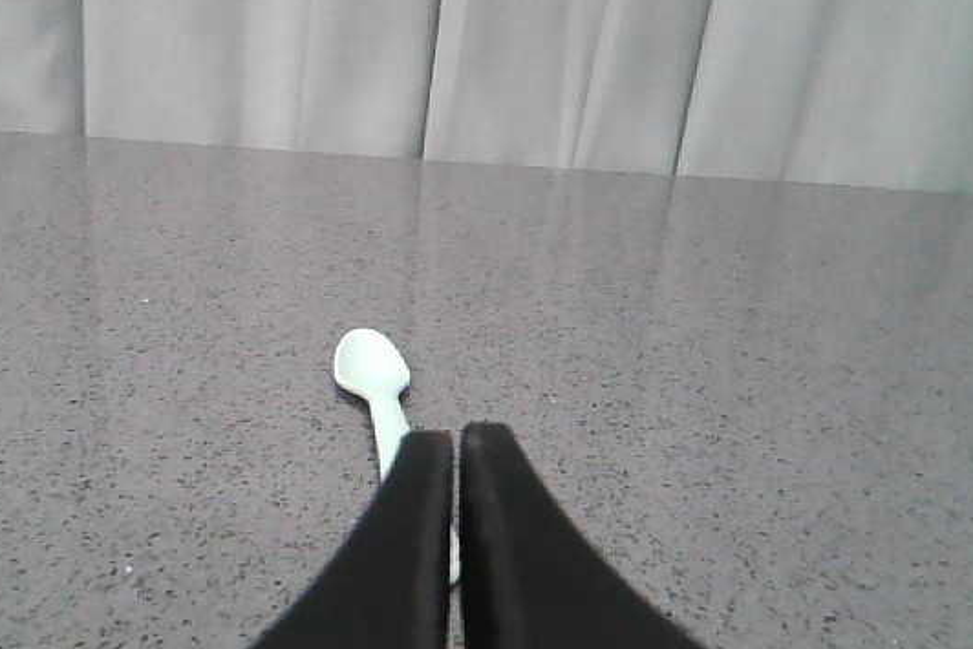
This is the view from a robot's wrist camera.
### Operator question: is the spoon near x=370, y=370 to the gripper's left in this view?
yes

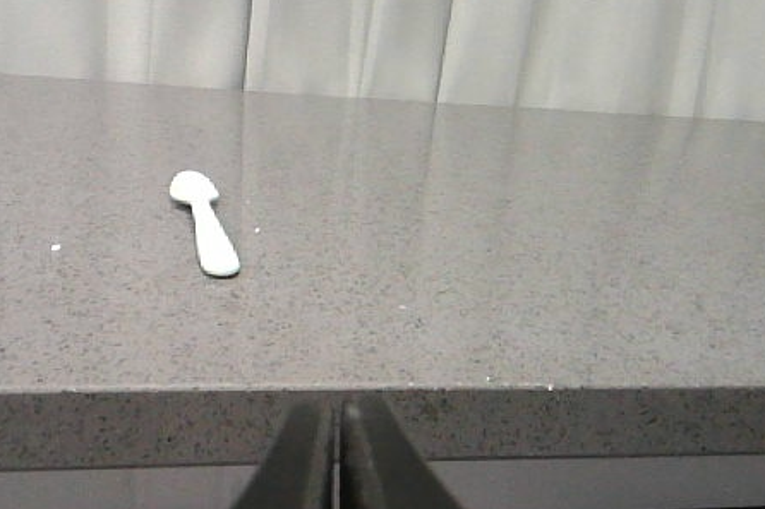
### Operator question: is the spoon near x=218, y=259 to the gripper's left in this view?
yes

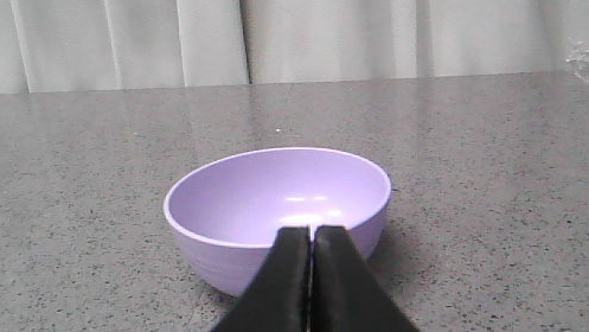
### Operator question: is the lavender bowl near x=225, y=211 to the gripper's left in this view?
yes

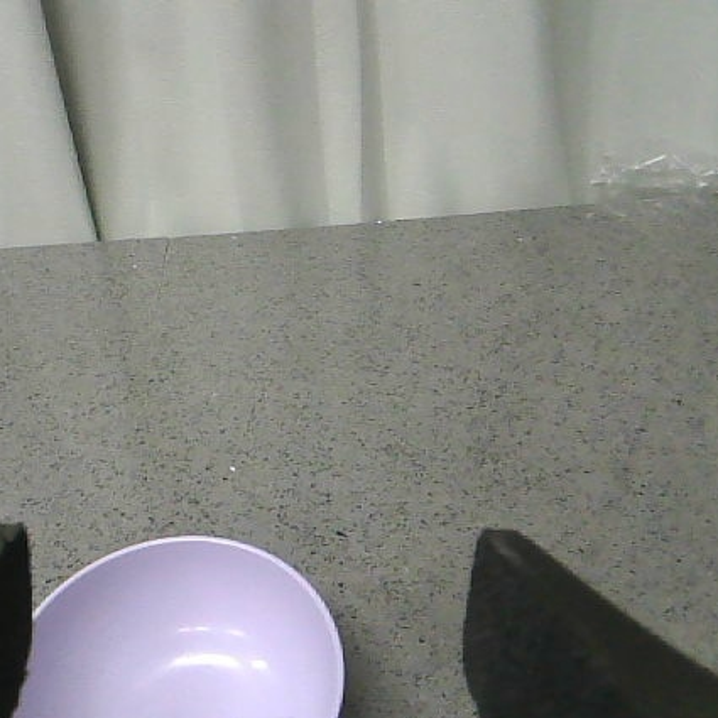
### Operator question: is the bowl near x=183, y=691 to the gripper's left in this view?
yes

